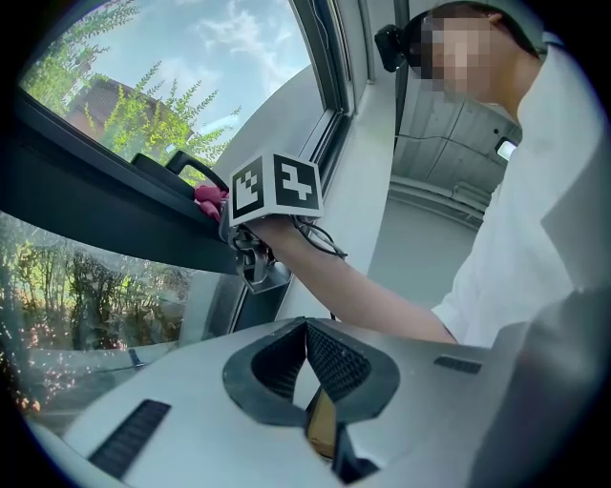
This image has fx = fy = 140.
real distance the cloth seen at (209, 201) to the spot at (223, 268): 137mm
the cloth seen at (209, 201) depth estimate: 212mm
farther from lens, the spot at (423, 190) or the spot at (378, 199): the spot at (423, 190)
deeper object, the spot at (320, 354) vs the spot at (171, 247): the spot at (171, 247)
